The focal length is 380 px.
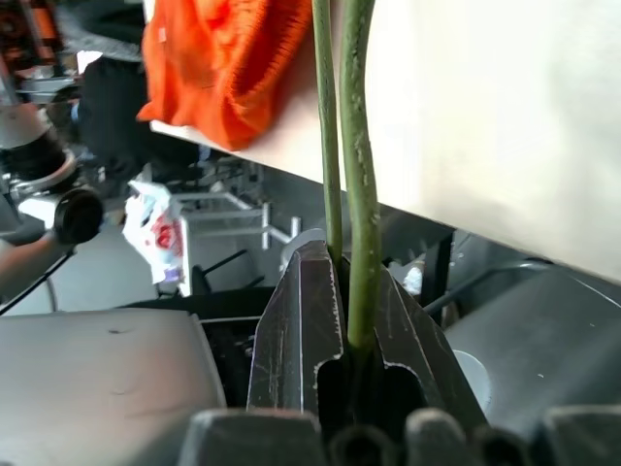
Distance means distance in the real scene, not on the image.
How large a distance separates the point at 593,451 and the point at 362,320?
3.2cm

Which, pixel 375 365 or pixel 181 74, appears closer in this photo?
pixel 375 365

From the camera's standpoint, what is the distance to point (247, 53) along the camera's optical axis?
0.547 feet

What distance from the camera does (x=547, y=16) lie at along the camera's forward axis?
0.296ft

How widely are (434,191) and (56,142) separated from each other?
15.77 inches

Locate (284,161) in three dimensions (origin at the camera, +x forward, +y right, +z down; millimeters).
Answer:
(206, -10, -37)

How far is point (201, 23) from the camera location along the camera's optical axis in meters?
0.251

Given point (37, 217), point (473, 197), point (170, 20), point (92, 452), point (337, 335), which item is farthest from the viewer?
point (37, 217)

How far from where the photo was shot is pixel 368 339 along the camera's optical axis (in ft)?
0.200

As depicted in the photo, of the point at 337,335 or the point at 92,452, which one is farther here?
the point at 92,452

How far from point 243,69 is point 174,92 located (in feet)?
0.770

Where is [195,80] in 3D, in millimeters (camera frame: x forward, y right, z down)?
(308, -87, -122)

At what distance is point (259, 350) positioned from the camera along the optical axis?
2.50 inches

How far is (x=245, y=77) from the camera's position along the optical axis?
0.171 metres

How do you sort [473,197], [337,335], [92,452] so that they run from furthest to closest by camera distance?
[92,452], [473,197], [337,335]

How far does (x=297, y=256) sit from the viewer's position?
0.078 metres

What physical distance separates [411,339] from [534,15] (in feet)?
0.284

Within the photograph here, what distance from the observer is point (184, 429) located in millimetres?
233

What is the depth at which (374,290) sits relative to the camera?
0.061 metres

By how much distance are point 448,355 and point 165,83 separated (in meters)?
0.380

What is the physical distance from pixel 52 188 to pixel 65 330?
0.178 meters

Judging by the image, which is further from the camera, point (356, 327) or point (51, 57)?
point (51, 57)

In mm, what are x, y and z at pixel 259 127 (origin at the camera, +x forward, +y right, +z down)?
(206, -24, -56)
